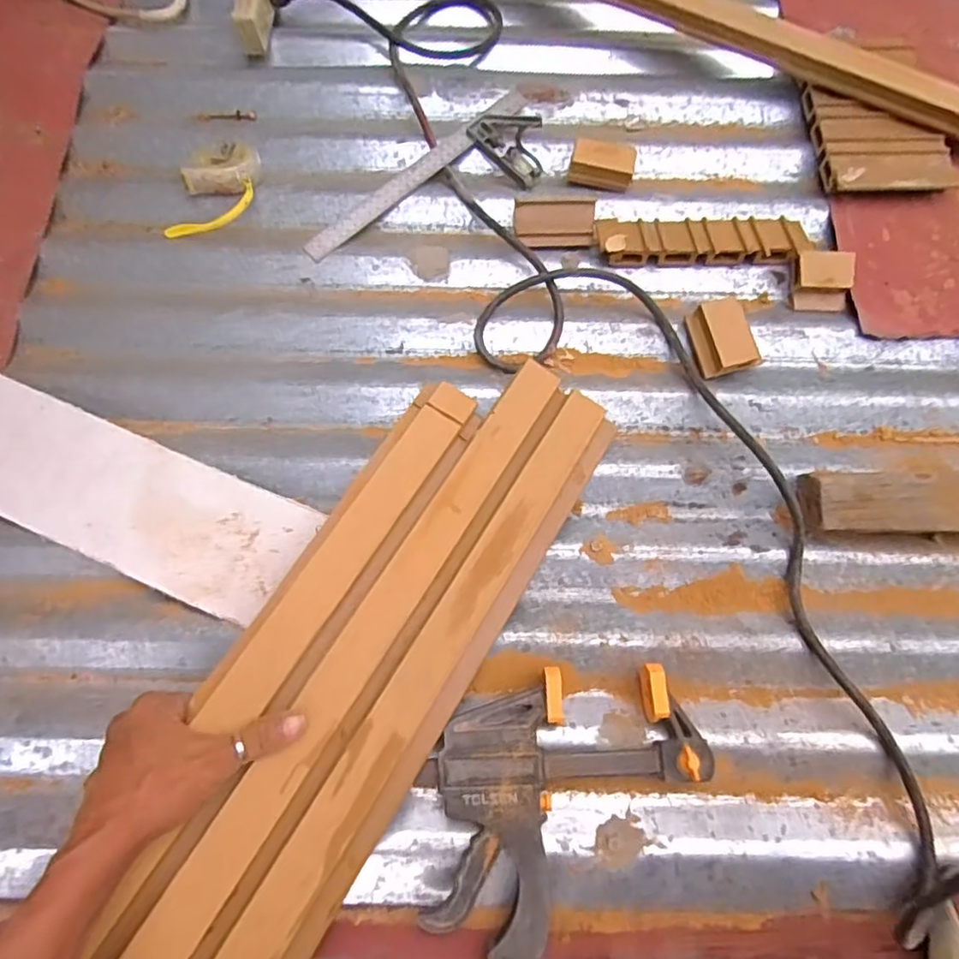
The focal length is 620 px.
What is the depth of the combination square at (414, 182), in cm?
66.0
